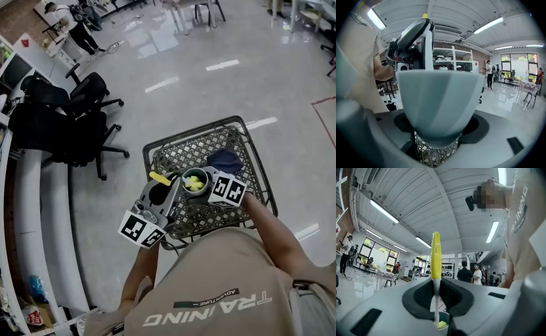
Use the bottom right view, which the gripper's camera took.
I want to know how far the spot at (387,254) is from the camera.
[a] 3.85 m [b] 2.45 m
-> a
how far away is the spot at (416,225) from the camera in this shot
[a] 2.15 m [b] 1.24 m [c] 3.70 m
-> a
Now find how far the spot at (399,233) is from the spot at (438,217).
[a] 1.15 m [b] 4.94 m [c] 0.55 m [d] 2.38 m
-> d
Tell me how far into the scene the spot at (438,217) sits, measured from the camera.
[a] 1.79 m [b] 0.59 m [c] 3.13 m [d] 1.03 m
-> a
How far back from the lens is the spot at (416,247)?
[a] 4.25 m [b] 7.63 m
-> a
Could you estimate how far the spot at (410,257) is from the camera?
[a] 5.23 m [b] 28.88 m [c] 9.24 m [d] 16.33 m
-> a
